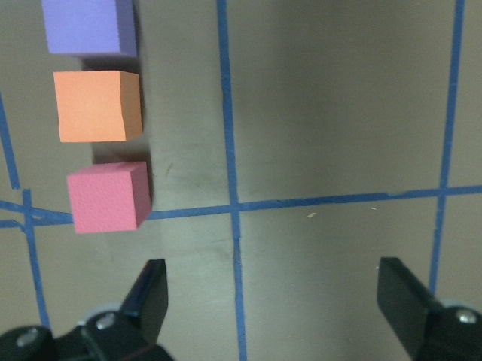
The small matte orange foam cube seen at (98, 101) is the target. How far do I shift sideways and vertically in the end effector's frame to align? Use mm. Left 147 mm, up 74 mm
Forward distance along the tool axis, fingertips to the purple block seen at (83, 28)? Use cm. 16.4 cm
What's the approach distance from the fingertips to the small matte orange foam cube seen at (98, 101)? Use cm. 16.7 cm
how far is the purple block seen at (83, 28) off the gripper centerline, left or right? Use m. Left 0.153 m
